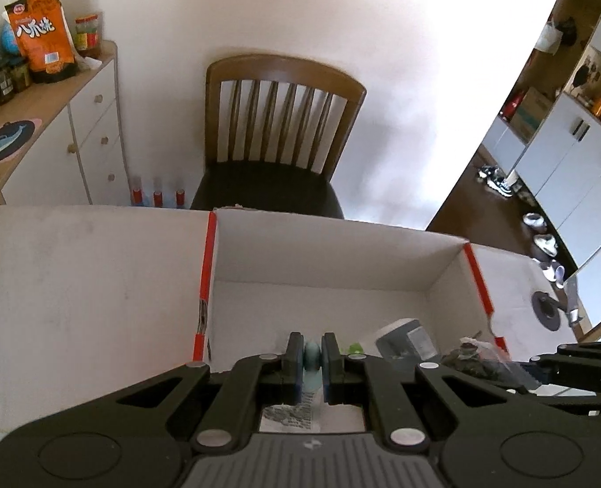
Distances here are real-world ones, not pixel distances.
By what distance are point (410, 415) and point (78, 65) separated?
0.874m

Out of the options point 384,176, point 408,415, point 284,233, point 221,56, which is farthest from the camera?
point 384,176

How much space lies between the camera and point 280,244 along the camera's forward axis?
313 millimetres

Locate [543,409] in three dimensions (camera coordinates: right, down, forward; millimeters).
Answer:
(57, 38, 55)

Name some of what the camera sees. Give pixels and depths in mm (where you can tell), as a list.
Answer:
- orange snack bag [41,35]
- white sideboard [71,152]: 566 mm
- slim teal stick [312,358]: 126 mm
- brown wooden chair [280,136]: 902 mm
- red shoe box [340,255]: 333 mm

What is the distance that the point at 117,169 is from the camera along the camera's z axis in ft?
2.738

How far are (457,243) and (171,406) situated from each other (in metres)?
0.331

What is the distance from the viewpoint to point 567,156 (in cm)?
157.8

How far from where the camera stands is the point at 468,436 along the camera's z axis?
0.173ft

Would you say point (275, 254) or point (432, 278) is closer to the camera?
point (275, 254)

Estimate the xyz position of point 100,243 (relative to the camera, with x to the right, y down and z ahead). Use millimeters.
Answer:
(-242, -4, 351)

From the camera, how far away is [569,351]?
0.532 ft

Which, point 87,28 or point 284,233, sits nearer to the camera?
point 284,233

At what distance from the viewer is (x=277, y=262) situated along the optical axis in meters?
0.333

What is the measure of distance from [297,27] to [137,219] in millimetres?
632

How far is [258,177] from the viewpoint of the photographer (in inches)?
35.63

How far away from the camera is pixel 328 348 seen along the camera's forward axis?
116mm

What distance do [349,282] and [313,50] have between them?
672mm
